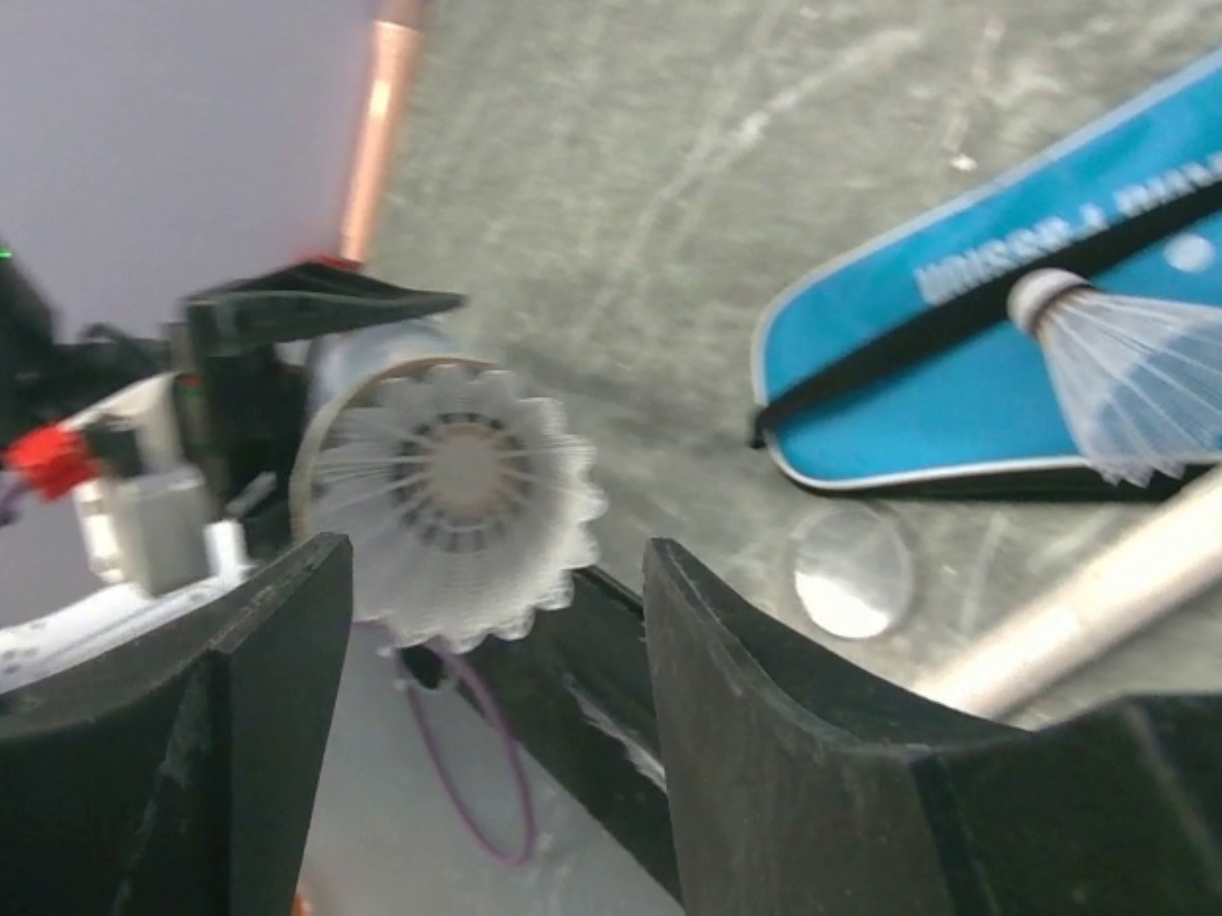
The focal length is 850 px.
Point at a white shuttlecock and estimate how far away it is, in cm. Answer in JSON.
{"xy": [1168, 369], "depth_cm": 26.0}
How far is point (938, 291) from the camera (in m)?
0.351
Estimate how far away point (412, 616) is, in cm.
17.8
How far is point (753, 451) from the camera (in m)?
0.433
